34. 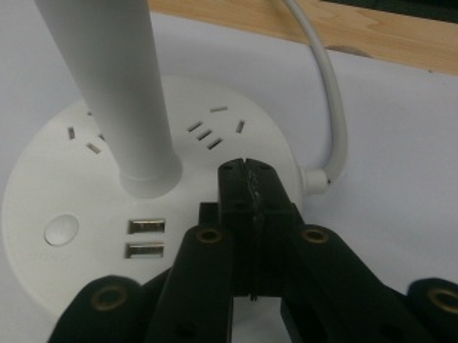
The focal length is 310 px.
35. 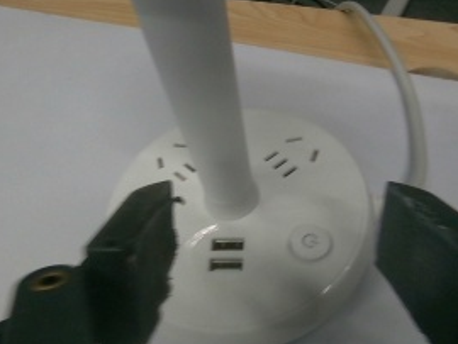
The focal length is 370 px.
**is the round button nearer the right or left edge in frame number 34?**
left

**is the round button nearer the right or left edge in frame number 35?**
right

